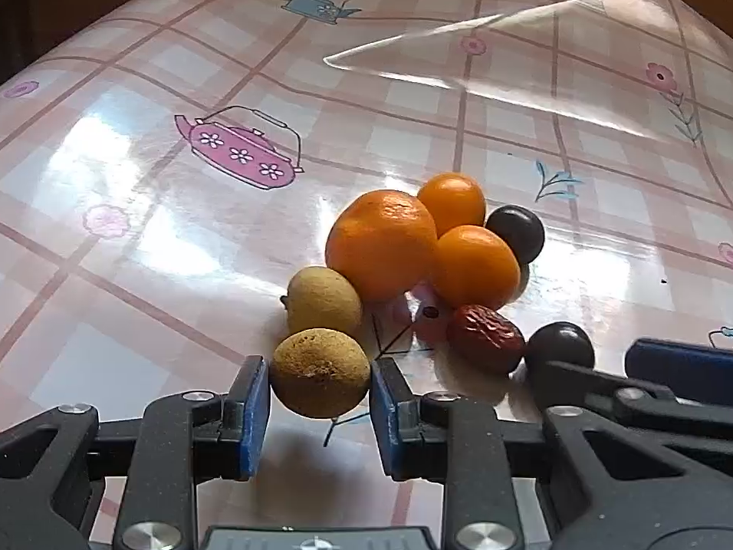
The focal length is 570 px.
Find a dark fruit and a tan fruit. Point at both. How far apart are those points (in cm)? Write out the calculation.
Dark fruit: pixel (521, 231), depth ≈ 20.7 cm
Tan fruit: pixel (321, 297), depth ≈ 17.0 cm
Offset in the image plane ≈ 7.8 cm
Depth offset = 20.7 − 17.0 = 3.7 cm
Straight-line distance = √(offset in the image plane² + depth offset²) = √(7.8² + 3.7²) = 8.6 cm
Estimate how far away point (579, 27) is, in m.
0.37
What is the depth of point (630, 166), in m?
0.29
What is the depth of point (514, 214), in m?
0.21
